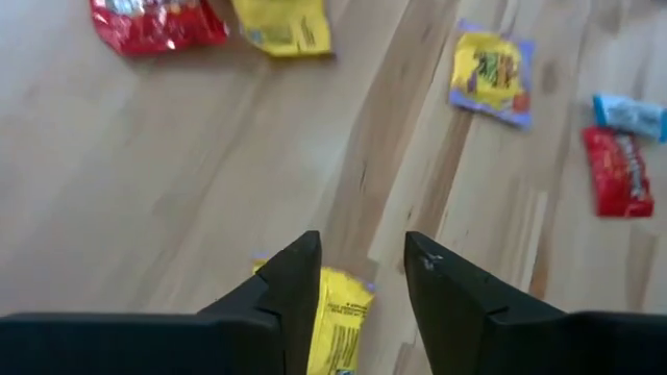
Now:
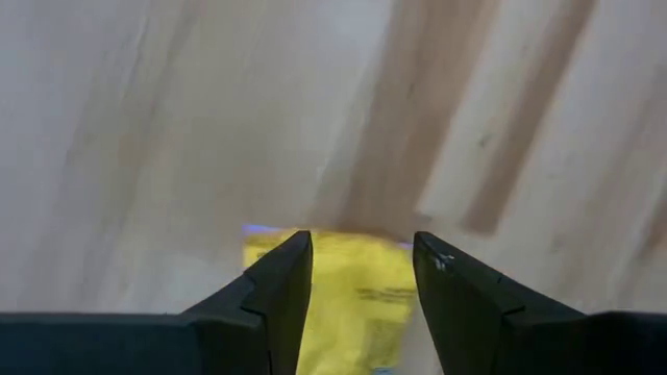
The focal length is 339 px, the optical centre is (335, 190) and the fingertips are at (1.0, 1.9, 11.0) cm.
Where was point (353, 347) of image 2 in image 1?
[324, 347]
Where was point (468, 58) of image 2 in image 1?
[394, 166]
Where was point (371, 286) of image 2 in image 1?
[337, 303]
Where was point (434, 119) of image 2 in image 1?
[376, 199]
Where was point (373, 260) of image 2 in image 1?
[339, 284]
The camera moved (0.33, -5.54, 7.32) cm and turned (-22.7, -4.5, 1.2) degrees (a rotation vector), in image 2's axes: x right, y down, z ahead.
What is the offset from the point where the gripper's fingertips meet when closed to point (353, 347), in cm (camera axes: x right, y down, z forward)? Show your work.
In image 1: (324, 347)
Lens distortion: small
With the camera's turn undone = (324, 347) rotated by (22.7, 4.5, -1.2) degrees = (352, 203)
Parallax in y = 203 - 347 = -144 px
Pixels from centre = 203 - 190 = 13 px
Depth = (focal length · move down - pixels from centre · move ahead) / parallax = (339 · (-5.54) - 13 · 7.32) / (-144) = (-1878.06 - 95.16) / (-144) = -1973.22 / (-144) = 13.7 cm
Right of the camera = (x - centre x) · depth / focal length = (353 - 335) · 13.7 / 339 = 0.7 cm
Down from the camera = (y - centre y) · depth / focal length = (347 - 190) · 13.7 / 339 = 6.3 cm
From the fingertips = (right, down, depth) - fingertips = (0.7, 6.3, 13.7) - (1.0, 1.9, 11.0) = (-0.3, 4.4, 2.7) cm
Would closing now pinch that exact spot? no
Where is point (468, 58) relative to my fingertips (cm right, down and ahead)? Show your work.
In image 1: (394, 166)
Lens distortion: small
With the camera's turn undone = (394, 166) rotated by (22.7, 4.5, -1.2) degrees = (429, 15)
Parallax in y = 15 - 58 = -43 px
Pixels from centre = 15 - 190 = -175 px
Depth = (focal length · move down - pixels from centre · move ahead) / parallax = (339 · (-5.54) - (-175) · 7.32) / (-43) = (-1878.06 - (-1281)) / (-43) = -597.06 / (-43) = 13.9 cm
Right of the camera = (x - centre x) · depth / focal length = (468 - 335) · 13.9 / 339 = 5.5 cm
Down from the camera = (y - centre y) · depth / focal length = (58 - 190) · 13.9 / 339 = -5.4 cm
From the fingertips = (right, down, depth) - fingertips = (5.5, -5.4, 13.9) - (1.0, 1.9, 11.0) = (4.5, -7.3, 2.9) cm
Would closing now pinch that exact spot? no
